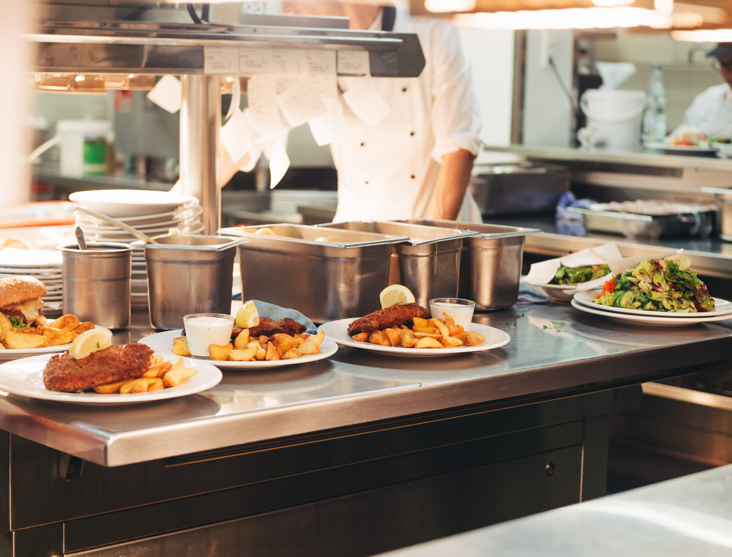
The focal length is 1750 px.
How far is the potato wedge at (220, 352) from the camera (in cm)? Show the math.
Edges: (208, 349), (232, 349)
True size ~ 3.4 cm
Size in pixels = 232 - 208 = 24 px
Distance = focal length * true size / size in pixels = 1750 * 3.4 / 24 = 247.9 cm
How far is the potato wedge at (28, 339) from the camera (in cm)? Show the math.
Edges: (3, 338), (47, 343)
True size ~ 6.3 cm
Size in pixels = sqrt((47 - 3)**2 + (343 - 338)**2) = 44 px
Distance = focal length * true size / size in pixels = 1750 * 6.3 / 44 = 250.6 cm
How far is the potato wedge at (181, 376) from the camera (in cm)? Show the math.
Edges: (164, 385), (192, 368)
True size ~ 4.4 cm
Size in pixels = sqrt((192 - 164)**2 + (385 - 368)**2) = 33 px
Distance = focal length * true size / size in pixels = 1750 * 4.4 / 33 = 233.3 cm
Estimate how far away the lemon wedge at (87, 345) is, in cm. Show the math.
Edges: (68, 353), (112, 334)
True size ~ 6.3 cm
Size in pixels = sqrt((112 - 68)**2 + (353 - 334)**2) = 48 px
Distance = focal length * true size / size in pixels = 1750 * 6.3 / 48 = 229.7 cm
